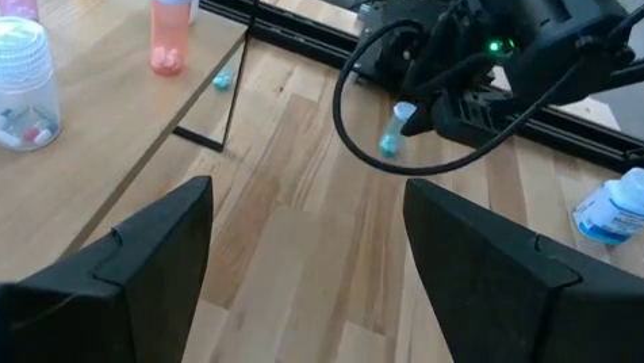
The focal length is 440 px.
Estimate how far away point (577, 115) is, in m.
0.620
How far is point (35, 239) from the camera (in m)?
0.192
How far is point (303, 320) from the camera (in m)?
0.344
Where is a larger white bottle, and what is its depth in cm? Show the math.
Position in the image: (620, 207)
Endpoints: (605, 183), (639, 230)
Span in the image = sqrt((639 - 605)^2 + (230 - 183)^2) = 58 px
Real span ≈ 5.7 cm
Distance from the camera = focal length * real span / span in the image = 440 * 5.7 / 58 = 43.2 cm
